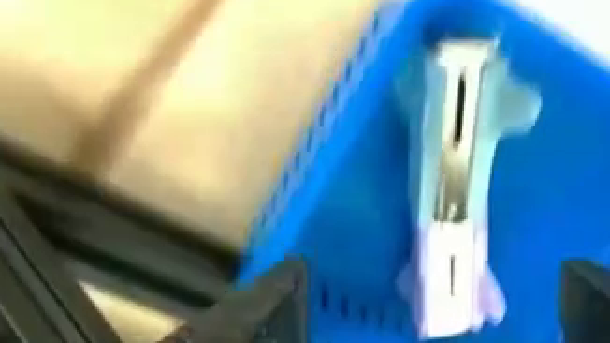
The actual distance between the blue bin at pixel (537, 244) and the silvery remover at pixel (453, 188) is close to 2.4 inches.
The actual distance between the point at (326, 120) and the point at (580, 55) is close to 2.4 inches.
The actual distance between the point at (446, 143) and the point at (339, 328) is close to 2.8 inches.
